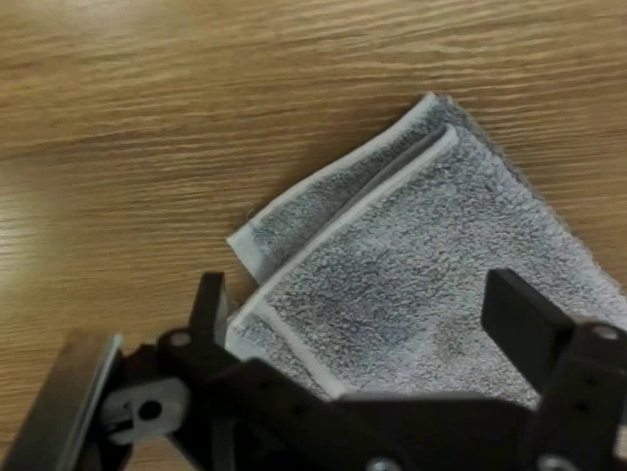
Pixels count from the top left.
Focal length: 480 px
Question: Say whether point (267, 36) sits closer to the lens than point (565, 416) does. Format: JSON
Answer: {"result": false}

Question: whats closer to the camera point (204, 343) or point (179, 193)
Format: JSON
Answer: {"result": "point (204, 343)"}

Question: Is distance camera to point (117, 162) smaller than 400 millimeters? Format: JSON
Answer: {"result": true}

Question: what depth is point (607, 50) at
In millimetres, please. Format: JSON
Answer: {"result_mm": 233}

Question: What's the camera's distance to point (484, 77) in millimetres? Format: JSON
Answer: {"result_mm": 237}

